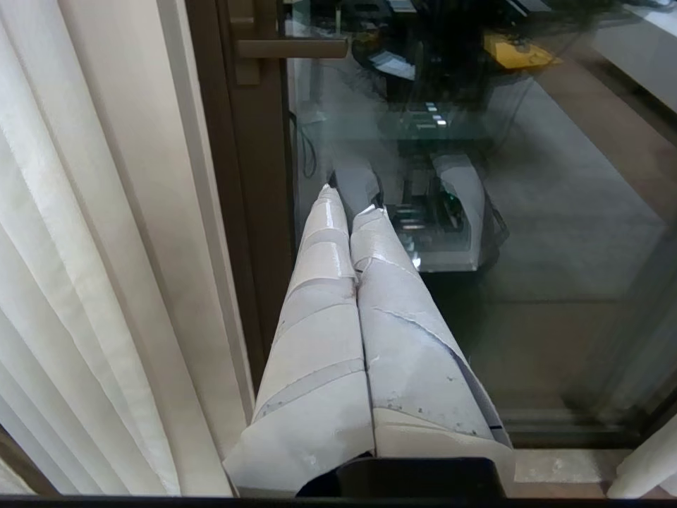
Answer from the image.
Between pixel (268,295) and pixel (62,109), the one lying at greater depth is pixel (268,295).
Pixel (233,259) appears at a camera distance of 69 centimetres.
Between pixel (161,225) and pixel (125,101), the one that lies farther from the camera is pixel (161,225).
The depth of pixel (219,307) is 64 centimetres.
Pixel (178,92) sits 44 centimetres from the camera.
The Euclidean distance from pixel (62,109) to pixel (161,225) measures 17 centimetres.
